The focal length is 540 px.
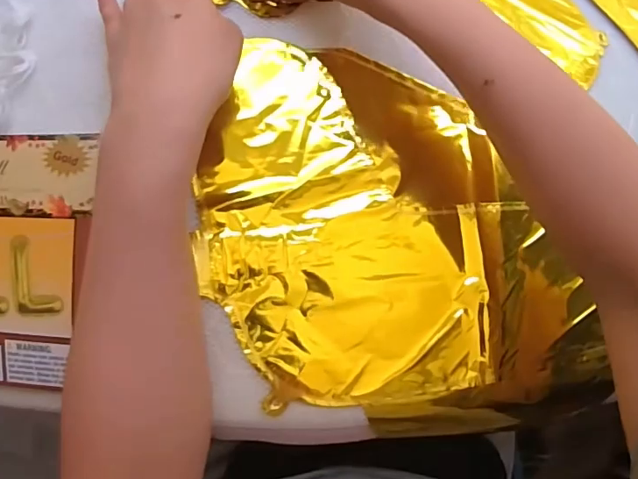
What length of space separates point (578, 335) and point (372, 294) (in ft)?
0.549

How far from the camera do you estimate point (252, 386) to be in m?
0.330

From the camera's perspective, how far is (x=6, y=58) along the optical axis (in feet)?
1.049

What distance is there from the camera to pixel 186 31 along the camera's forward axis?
0.875 ft

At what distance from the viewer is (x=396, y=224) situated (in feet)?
1.173

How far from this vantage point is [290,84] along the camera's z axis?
0.357m

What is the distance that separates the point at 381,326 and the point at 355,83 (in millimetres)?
192

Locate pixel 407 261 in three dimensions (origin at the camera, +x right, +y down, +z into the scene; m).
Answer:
(0.058, 0.015, 0.355)

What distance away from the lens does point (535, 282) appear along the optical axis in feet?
1.200

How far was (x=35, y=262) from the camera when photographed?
304 mm

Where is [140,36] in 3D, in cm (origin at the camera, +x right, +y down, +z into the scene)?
(-9.7, -10.9, 26.7)

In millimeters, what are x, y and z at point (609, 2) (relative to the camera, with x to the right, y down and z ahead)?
(271, -215, 413)

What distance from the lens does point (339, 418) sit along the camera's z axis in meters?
0.340

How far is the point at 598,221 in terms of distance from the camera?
25.3 centimetres
